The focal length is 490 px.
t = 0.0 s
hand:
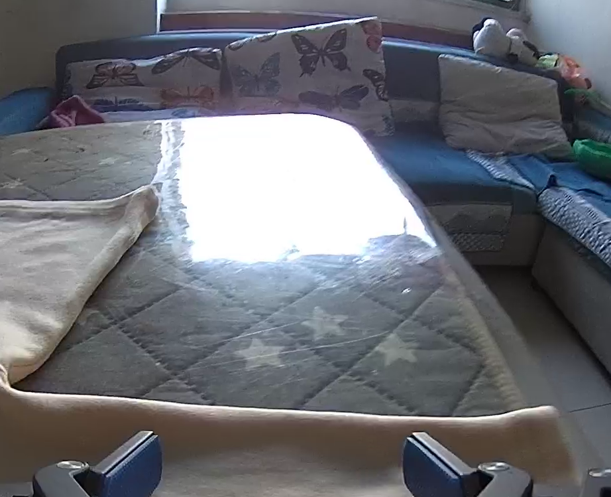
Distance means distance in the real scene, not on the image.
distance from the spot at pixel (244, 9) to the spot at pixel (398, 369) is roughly 2.61 m
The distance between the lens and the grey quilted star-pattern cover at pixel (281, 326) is 0.24 m.
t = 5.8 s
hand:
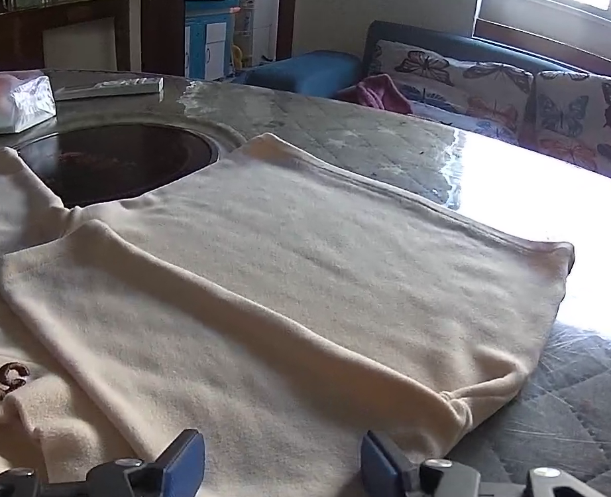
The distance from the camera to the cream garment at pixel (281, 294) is 0.26 m.
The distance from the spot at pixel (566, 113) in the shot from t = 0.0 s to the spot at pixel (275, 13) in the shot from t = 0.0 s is 1.45 m.
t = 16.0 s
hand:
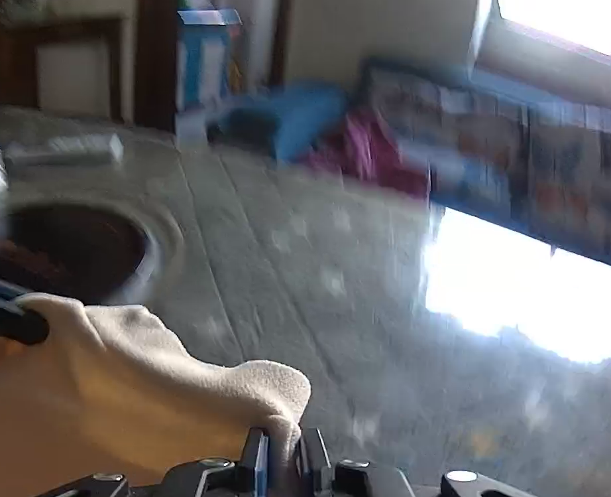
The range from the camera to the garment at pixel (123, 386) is 0.18 m.
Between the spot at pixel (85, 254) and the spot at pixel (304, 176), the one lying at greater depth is the spot at pixel (304, 176).
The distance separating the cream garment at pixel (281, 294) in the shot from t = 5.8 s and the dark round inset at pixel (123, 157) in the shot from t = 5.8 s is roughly 0.27 m.
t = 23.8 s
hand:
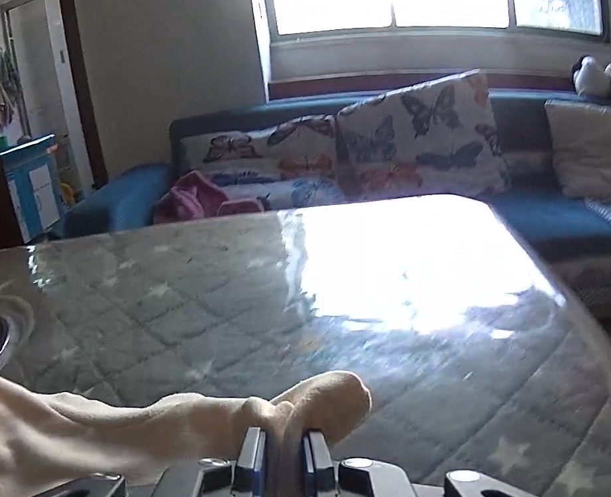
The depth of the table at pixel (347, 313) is 0.37 m.
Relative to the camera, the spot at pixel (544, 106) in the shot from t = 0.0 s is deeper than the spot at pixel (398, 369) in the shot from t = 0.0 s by 1.72 m.
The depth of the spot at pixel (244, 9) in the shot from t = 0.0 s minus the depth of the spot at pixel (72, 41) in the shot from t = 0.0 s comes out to 0.63 m.
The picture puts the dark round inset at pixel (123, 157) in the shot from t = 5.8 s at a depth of 0.45 m.
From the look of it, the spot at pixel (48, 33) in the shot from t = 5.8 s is 2.44 m from the camera.
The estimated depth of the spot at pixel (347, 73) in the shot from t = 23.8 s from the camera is 2.55 m.
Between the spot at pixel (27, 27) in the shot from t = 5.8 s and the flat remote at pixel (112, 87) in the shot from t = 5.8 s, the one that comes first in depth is the flat remote at pixel (112, 87) in the shot from t = 5.8 s.
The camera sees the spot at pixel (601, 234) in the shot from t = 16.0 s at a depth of 1.52 m.
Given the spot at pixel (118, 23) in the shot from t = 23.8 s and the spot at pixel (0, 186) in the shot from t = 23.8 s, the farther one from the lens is the spot at pixel (0, 186) in the shot from t = 23.8 s.
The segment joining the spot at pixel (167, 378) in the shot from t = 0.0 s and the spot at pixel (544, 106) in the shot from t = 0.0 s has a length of 2.18 m.
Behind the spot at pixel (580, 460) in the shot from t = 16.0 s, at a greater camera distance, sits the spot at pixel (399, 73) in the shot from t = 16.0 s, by 1.53 m.
